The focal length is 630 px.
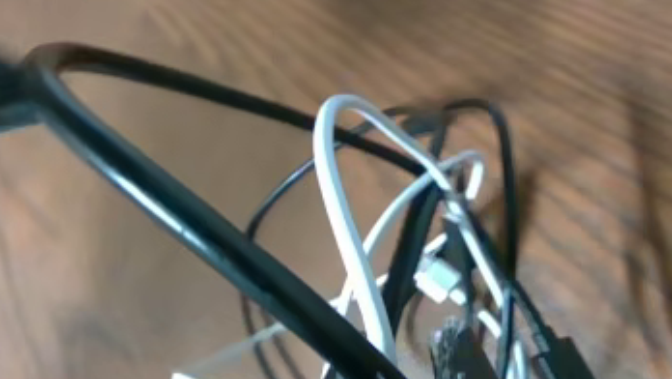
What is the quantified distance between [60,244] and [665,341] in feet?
1.440

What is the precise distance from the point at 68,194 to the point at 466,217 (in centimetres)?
36.6

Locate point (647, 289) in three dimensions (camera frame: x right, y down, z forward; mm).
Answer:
(118, 38, 228)

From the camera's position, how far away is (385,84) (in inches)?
13.17

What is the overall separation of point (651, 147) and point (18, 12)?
65.8cm

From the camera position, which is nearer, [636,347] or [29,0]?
[636,347]

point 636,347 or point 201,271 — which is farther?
point 201,271

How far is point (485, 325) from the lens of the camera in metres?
0.265

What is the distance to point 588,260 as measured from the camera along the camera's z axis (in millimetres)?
245

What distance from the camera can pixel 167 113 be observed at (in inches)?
18.04

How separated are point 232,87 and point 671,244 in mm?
275

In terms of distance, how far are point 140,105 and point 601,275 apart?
363mm

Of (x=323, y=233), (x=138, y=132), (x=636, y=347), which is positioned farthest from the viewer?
(x=138, y=132)

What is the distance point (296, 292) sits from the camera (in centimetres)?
8.6

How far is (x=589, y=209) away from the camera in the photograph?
249 millimetres

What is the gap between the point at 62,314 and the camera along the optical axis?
0.481 meters

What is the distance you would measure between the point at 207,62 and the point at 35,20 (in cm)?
30.8

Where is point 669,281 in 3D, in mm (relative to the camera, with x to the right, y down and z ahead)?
(124, 34, 224)

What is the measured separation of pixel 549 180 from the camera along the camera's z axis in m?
0.262

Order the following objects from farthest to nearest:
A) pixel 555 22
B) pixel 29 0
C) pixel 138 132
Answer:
pixel 29 0 → pixel 138 132 → pixel 555 22

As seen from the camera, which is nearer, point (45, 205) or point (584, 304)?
point (584, 304)

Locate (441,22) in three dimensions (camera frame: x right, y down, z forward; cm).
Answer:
(5.5, -8.7, 32.0)

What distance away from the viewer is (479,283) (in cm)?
27.0
